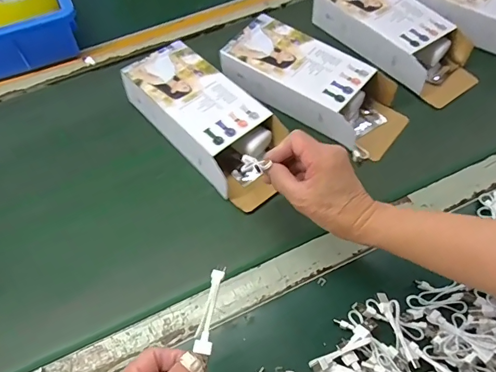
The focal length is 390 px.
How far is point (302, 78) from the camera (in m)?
0.510
